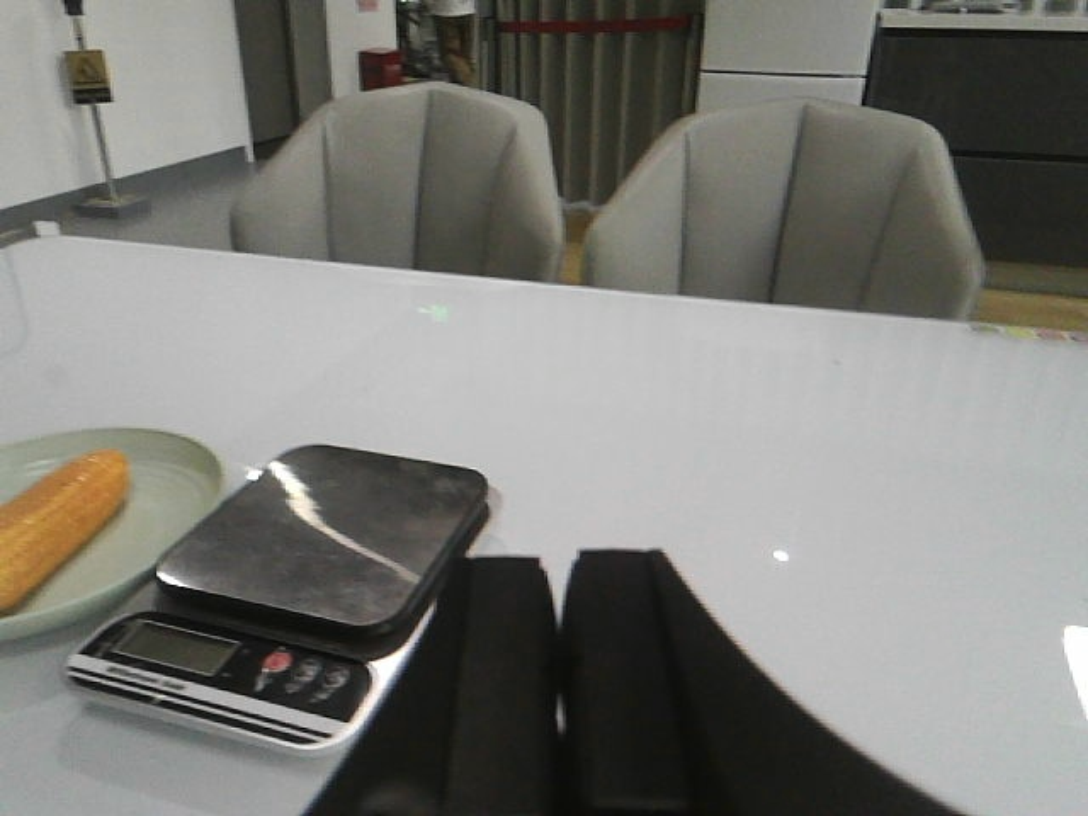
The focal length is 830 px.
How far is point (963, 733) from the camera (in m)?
0.371
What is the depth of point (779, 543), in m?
0.496
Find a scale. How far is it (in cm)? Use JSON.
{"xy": [277, 633], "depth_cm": 39.4}
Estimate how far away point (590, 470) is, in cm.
56.8
